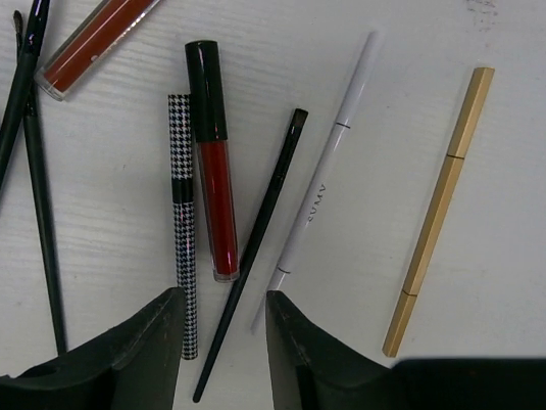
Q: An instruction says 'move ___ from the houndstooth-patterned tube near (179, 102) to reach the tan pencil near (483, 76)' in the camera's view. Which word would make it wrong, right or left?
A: left
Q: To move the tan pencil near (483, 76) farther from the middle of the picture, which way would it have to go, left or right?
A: right
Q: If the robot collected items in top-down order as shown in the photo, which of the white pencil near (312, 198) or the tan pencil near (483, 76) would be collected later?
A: the white pencil
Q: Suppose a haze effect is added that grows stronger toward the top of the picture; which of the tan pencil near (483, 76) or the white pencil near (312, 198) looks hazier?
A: the tan pencil
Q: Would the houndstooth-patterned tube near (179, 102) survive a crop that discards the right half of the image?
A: yes
